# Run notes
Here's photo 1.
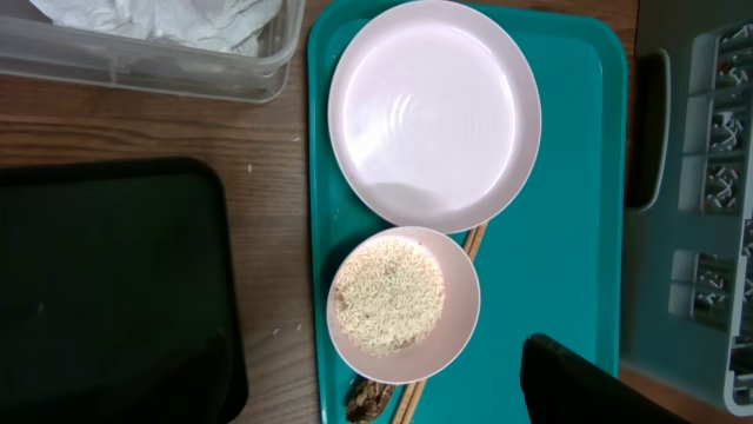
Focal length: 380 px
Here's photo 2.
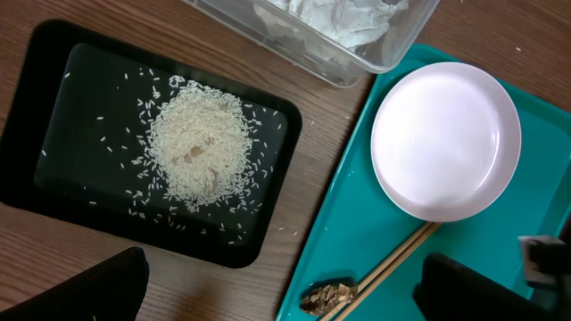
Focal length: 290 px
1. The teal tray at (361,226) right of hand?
yes
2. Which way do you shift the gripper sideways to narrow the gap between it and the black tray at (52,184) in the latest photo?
left
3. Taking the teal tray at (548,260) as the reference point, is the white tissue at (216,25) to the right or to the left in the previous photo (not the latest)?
left
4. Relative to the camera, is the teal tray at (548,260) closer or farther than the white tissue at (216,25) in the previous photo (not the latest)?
farther
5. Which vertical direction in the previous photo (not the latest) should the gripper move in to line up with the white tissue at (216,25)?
up
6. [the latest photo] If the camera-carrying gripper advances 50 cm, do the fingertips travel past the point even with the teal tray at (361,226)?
yes
